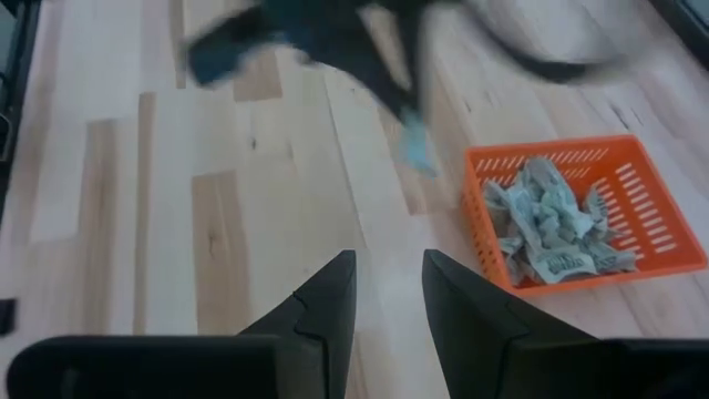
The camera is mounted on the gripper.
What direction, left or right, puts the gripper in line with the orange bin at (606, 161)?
Right, as far as I can tell.
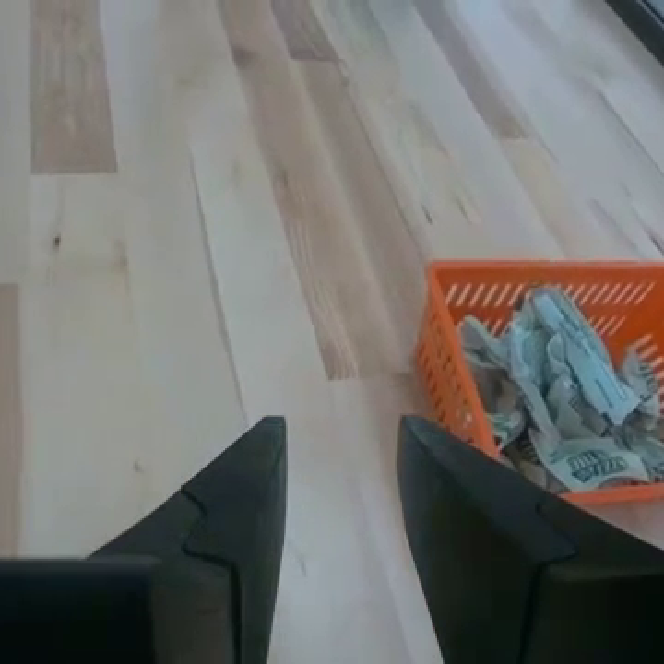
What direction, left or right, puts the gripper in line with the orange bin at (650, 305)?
Right, as far as I can tell.
